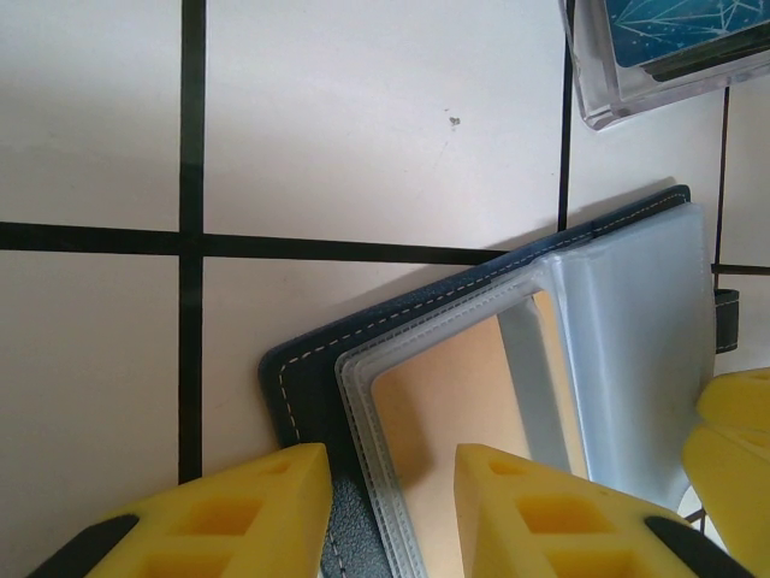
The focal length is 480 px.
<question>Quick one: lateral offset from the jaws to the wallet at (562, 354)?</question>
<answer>Looks like 0.046 metres right.</answer>
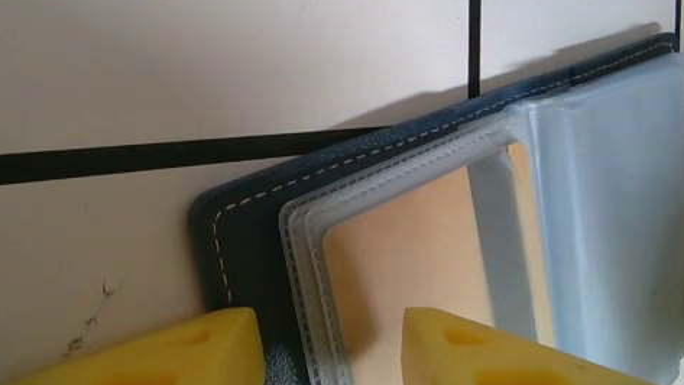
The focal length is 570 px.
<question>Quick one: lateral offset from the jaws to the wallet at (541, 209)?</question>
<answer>Looks like 0.049 metres right.</answer>
